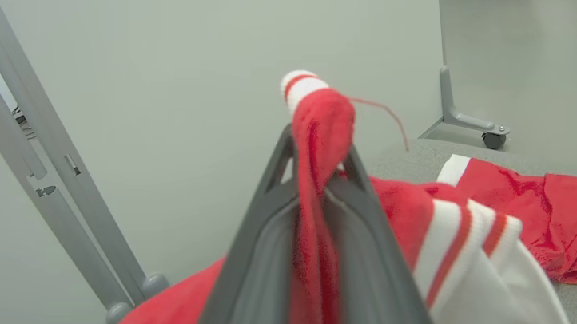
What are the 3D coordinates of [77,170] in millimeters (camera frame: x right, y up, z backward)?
(-313, -12, -594)

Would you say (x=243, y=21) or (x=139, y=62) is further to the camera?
(x=243, y=21)

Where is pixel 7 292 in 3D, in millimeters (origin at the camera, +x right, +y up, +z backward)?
(-392, -182, -571)

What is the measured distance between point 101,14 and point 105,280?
424mm

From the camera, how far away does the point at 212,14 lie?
0.651 m

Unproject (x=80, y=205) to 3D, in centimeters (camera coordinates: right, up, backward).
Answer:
(-31.5, -6.5, -61.0)

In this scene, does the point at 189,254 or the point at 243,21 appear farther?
the point at 189,254

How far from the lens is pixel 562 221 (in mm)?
401

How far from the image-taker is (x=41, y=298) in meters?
0.604

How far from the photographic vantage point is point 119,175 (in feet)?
2.097

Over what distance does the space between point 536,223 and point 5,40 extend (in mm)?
674

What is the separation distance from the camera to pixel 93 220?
2.066 ft

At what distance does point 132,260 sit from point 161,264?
6.0 centimetres

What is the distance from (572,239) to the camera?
0.380m

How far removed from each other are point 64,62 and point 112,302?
399 millimetres

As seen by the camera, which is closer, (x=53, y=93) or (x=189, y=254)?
(x=53, y=93)

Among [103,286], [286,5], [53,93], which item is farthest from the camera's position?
[286,5]

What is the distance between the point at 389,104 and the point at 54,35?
0.763m

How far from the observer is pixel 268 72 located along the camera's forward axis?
780 mm

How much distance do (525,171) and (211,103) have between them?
0.519 metres

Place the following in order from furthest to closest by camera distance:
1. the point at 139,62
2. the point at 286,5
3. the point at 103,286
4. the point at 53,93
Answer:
the point at 286,5 → the point at 103,286 → the point at 139,62 → the point at 53,93

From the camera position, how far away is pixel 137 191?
2.188ft

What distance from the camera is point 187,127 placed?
694mm
